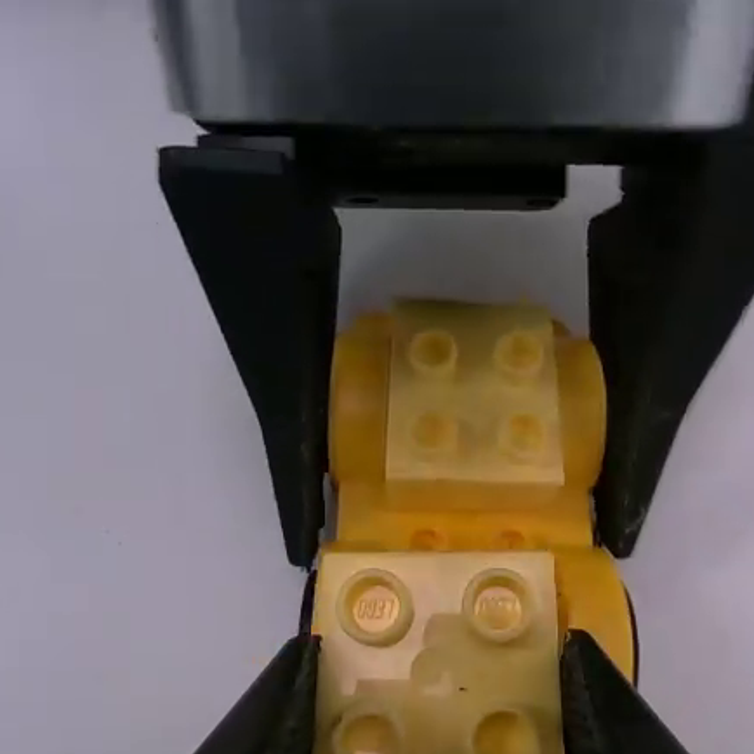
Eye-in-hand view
Jaw opening for the separate yellow block located at column 473, row 409? Answer: 3.2 cm
Depth estimate for the separate yellow block located at column 473, row 409, please. Answer: 12.7 cm
